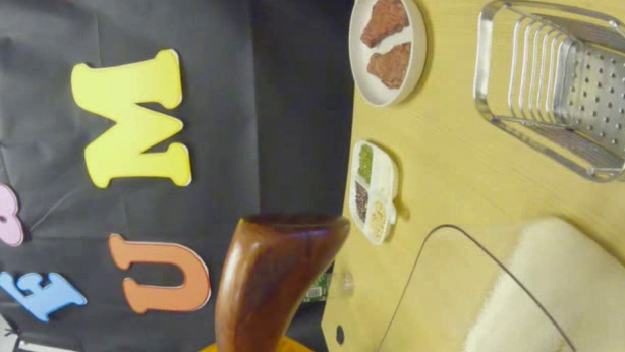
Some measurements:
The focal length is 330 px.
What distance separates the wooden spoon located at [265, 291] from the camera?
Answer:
about 7.9 cm
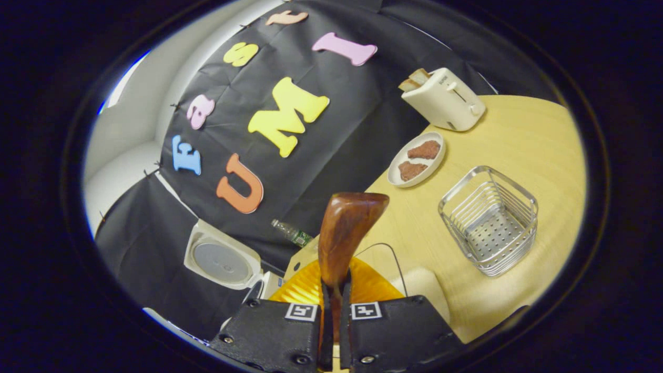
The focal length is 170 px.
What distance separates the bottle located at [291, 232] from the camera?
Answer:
about 59.7 cm
